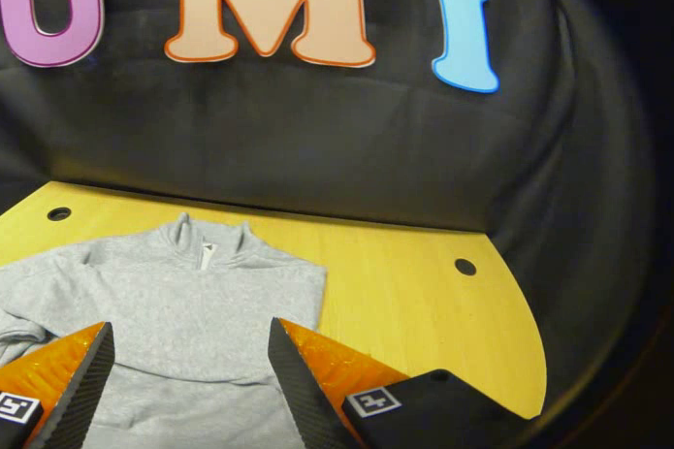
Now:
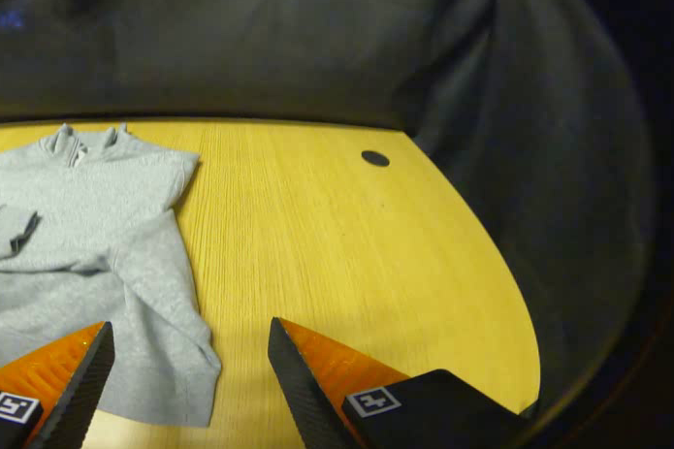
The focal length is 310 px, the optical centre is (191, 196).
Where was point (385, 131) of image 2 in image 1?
[471, 234]
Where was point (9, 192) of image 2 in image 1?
[136, 287]
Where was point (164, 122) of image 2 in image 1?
[282, 217]
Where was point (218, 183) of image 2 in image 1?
[342, 295]
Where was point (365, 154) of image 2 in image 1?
[457, 263]
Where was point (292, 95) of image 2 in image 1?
[402, 200]
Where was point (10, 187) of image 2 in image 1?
[136, 281]
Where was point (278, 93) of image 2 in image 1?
[391, 198]
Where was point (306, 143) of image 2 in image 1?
[411, 250]
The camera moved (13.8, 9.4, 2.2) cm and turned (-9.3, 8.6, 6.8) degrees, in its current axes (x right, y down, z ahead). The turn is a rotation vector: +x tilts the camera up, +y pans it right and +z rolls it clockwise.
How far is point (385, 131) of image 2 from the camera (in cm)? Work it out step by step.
In image 1: (471, 234)
Lens distortion: too large to triangulate
Depth by eye ≈ 54.7 cm
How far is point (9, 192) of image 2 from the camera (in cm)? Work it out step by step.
In image 1: (136, 287)
Lens distortion: too large to triangulate
Depth by eye ≈ 39.0 cm
